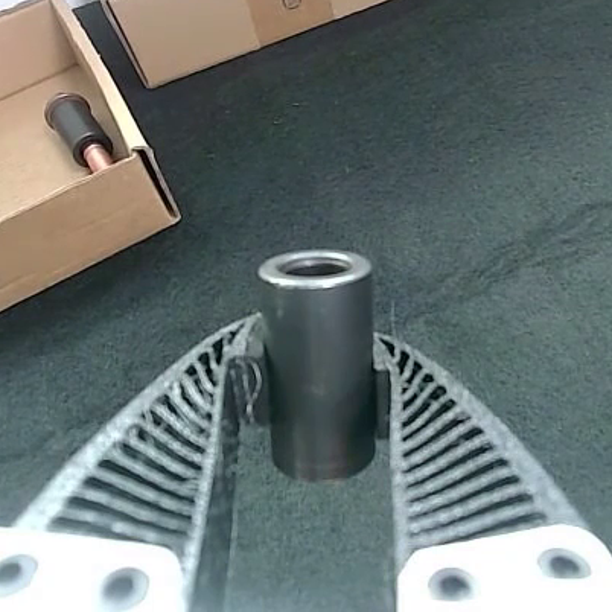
Based on the photo, the length of the dark sleeve at pixel column 318, row 369 is estimated at 4.1 centimeters.
The width across the dark sleeve at pixel column 318, row 369 works out to 1.8 centimeters.
